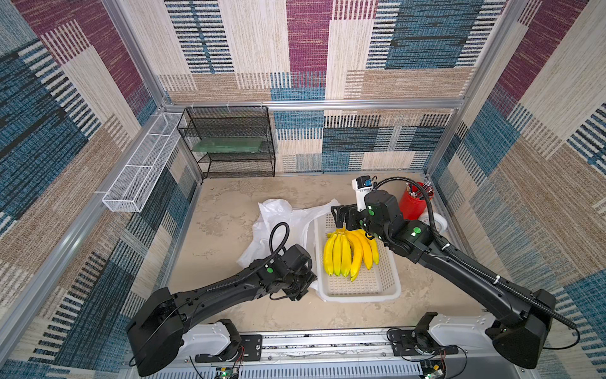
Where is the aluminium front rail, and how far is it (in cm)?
(339, 353), 73.8 cm
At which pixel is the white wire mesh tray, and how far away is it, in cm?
(149, 167), 72.2 cm
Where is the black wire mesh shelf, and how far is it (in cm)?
(226, 145), 95.8 cm
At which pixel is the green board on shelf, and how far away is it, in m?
(205, 145), 1.009 m
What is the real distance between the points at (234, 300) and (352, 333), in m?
0.470
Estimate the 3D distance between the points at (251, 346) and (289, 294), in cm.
21.1
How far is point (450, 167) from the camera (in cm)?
110.2
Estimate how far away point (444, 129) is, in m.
1.083
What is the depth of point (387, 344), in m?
0.770
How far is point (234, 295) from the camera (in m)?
0.504
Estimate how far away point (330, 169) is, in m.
1.265
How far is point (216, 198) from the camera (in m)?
1.141
